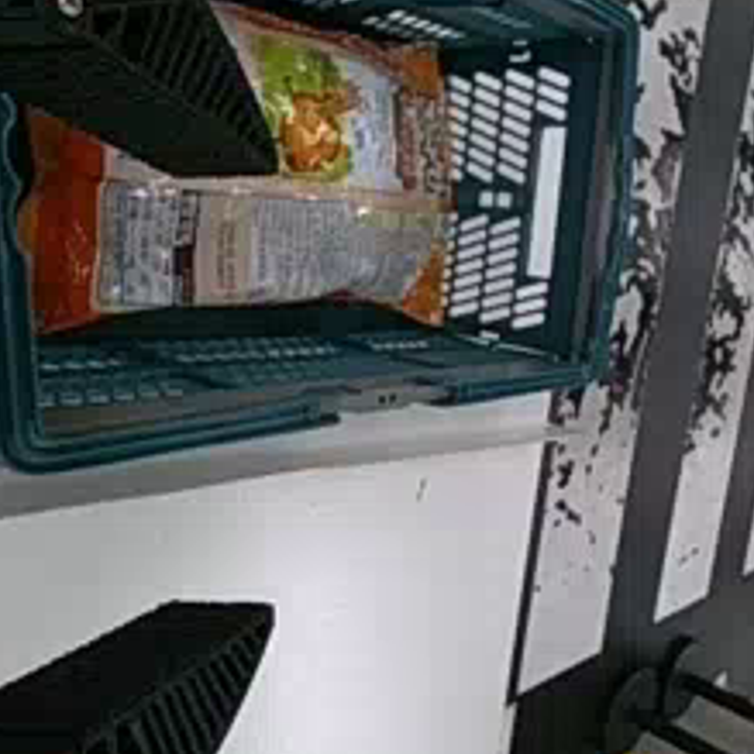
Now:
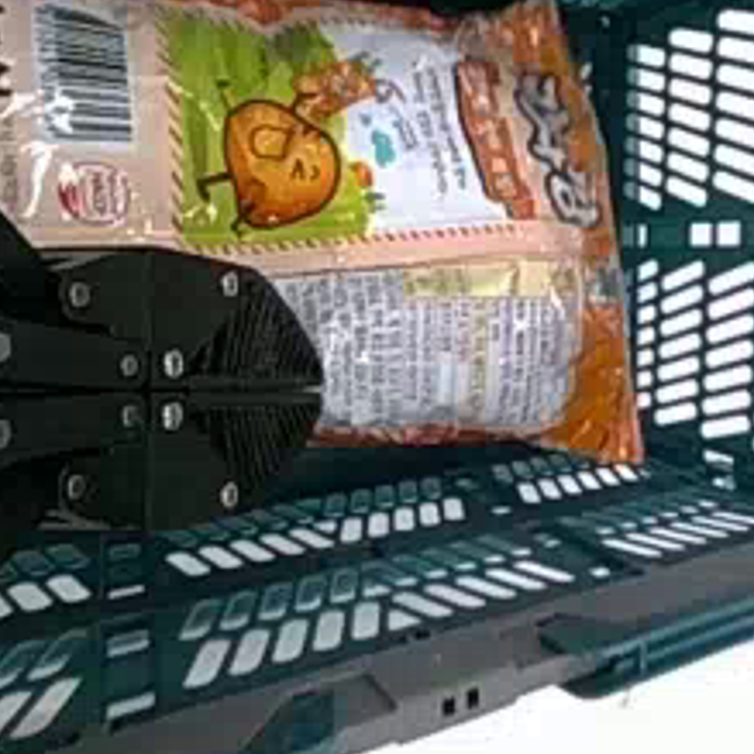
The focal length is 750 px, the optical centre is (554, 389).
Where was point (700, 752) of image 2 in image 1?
[469, 535]
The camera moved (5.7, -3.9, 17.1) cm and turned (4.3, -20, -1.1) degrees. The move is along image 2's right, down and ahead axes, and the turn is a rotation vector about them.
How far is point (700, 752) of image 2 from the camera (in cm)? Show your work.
Same point in image 1: (469, 535)
Lens distortion: small
Without the rotation = (469, 535) rotated by (-4.3, 20, 1.1) degrees = (732, 600)
Shift in y = 600 - 752 = -152 px
Pixels from centre = 600 - 389 = 211 px
Depth = (focal length * move down - pixels from centre * move ahead) / shift = (750 * (-3.9) - 211 * 17.1) / (-152) = (-2925 - 3608.1) / (-152) = -6533.1 / (-152) = 43.0 cm
